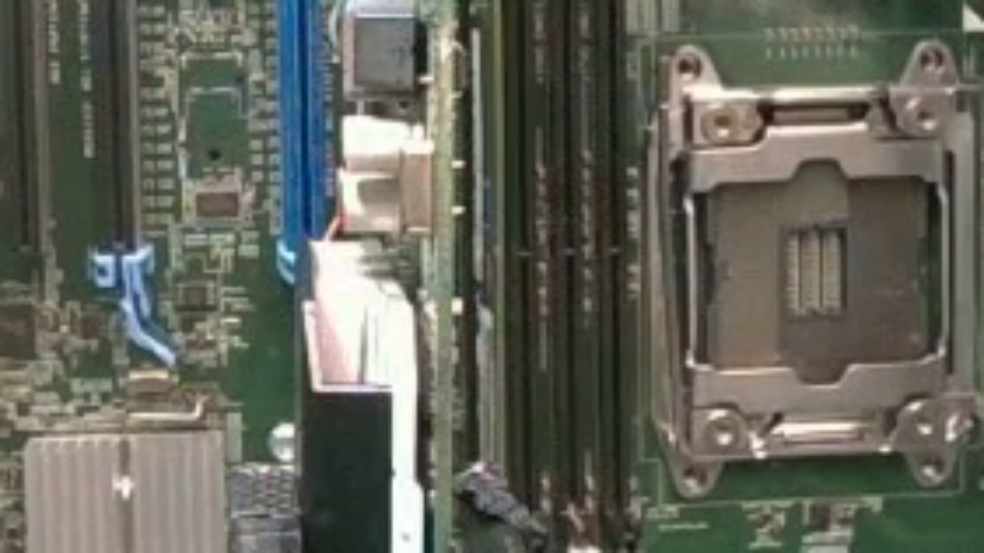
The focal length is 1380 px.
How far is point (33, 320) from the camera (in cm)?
30.7
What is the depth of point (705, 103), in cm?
30.8
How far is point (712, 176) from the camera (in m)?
0.307
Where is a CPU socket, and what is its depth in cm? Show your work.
Location: (810, 211)
Endpoints: (812, 89), (812, 456)
Apparent span = 456 - 89 = 367 px
Actual span ≈ 8.4 cm
Distance = focal length · actual span / apparent span = 1380 · 8.4 / 367 = 31.6 cm
